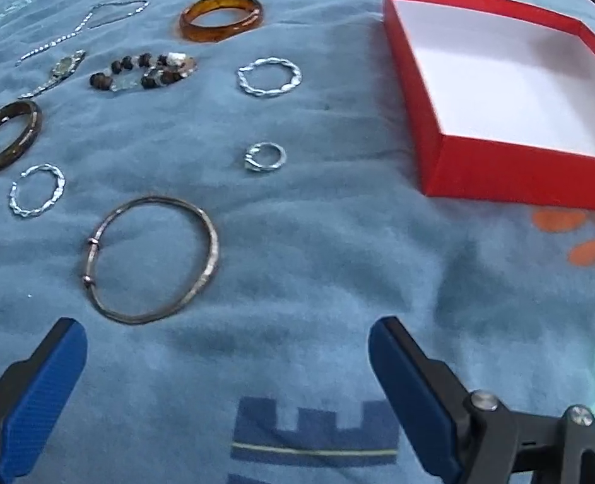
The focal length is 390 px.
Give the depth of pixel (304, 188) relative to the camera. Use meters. About 0.184 m.
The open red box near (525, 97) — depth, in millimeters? 234 mm.
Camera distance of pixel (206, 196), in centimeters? Around 18.6 cm.
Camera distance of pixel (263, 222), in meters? The camera is 0.175 m from pixel (263, 222).
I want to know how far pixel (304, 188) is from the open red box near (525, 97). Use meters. Approximately 0.190 m.
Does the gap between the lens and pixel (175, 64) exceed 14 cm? Yes.
